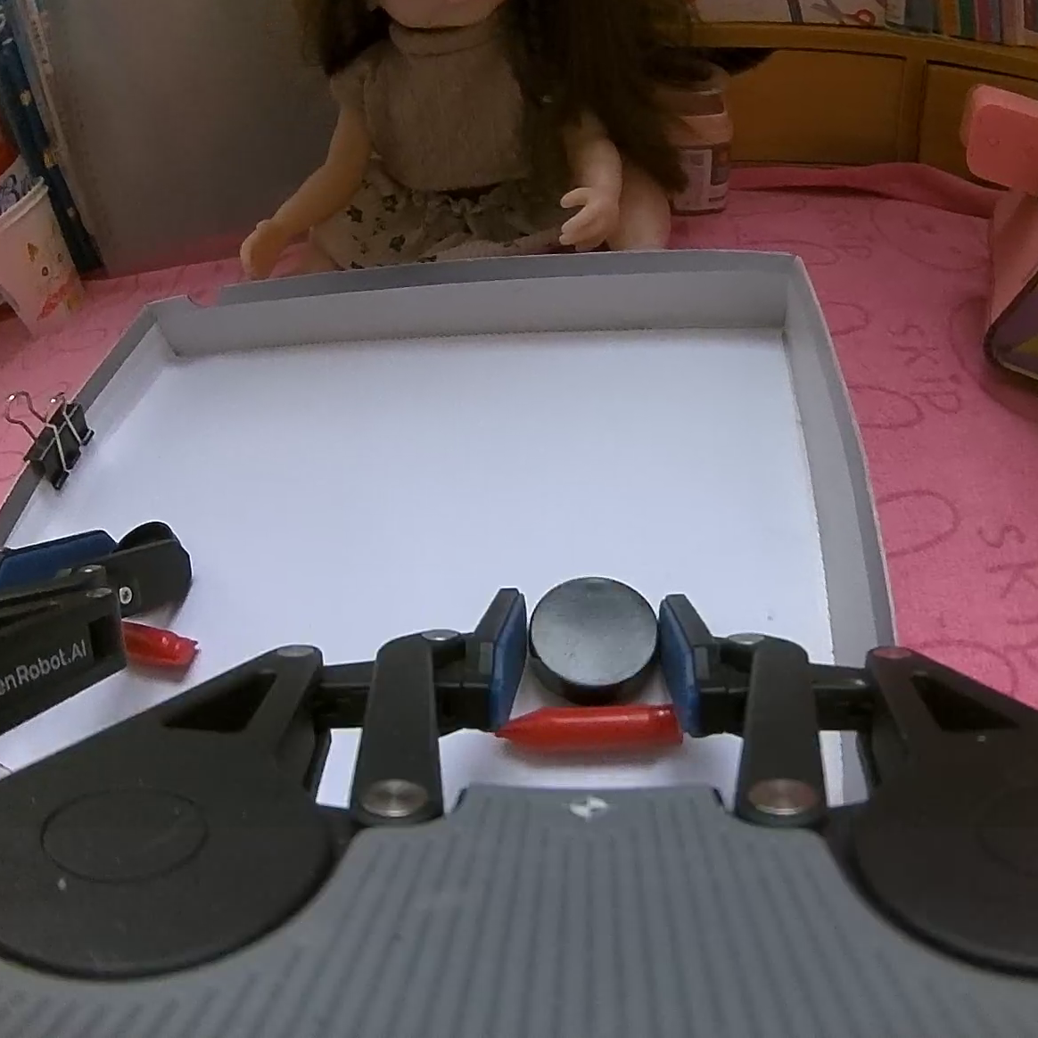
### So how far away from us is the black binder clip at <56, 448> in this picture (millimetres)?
214 millimeters.

